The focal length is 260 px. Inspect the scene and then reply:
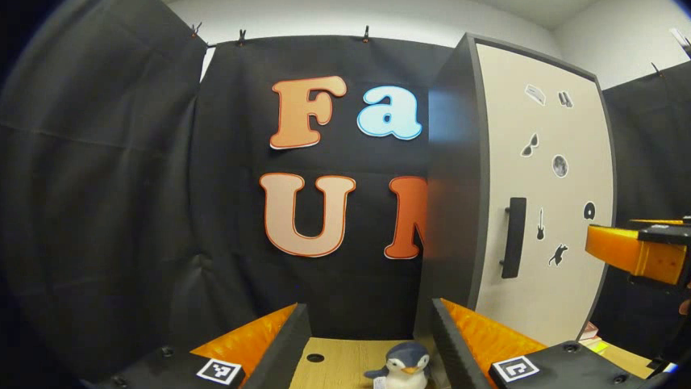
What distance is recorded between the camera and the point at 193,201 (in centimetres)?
84.2

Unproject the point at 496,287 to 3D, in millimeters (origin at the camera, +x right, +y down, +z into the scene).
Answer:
(255, 186, 368)

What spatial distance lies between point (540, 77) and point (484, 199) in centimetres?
32.2

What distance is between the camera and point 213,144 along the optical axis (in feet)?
2.904

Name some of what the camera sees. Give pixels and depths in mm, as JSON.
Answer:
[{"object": "penguin toy", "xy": [405, 372], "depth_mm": 451}]

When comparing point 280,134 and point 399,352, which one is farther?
point 280,134

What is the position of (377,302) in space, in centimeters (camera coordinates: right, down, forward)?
(10.7, 44.1, 86.1)

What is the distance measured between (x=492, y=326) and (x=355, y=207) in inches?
30.58

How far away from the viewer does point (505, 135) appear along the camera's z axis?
37.0 cm

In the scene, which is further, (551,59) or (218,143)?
(218,143)

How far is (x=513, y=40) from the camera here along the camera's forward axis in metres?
1.174

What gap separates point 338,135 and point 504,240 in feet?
2.294

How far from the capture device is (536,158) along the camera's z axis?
1.191 ft

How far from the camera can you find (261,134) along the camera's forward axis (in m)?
0.922

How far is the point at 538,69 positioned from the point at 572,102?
113mm

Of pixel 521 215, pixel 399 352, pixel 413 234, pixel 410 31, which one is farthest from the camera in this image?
pixel 410 31

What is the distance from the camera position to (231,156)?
3.020 ft

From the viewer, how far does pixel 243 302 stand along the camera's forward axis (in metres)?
0.909
